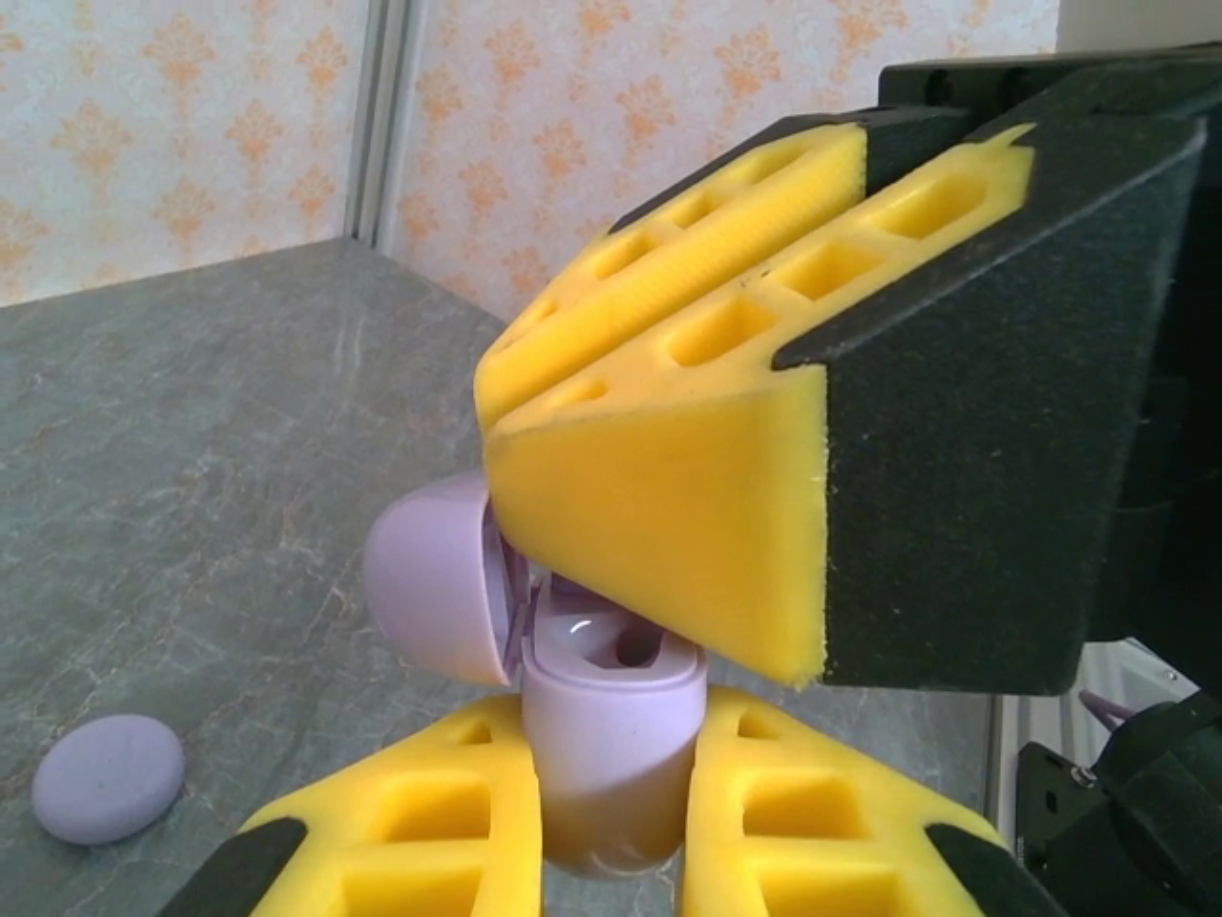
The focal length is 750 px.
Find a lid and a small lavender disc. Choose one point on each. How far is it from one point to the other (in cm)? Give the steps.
Lid: at (447, 587), depth ~ 7.6 cm
Small lavender disc: at (107, 778), depth ~ 28.2 cm
Gap in the image plane ~ 20.3 cm
Depth gap = 28.2 - 7.6 = 20.6 cm
Total distance = sqrt(gap in the image plane**2 + depth gap**2) = sqrt(20.3**2 + 20.6**2) = 28.9 cm
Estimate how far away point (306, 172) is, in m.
0.730
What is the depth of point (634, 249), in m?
0.106
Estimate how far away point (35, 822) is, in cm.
28.1
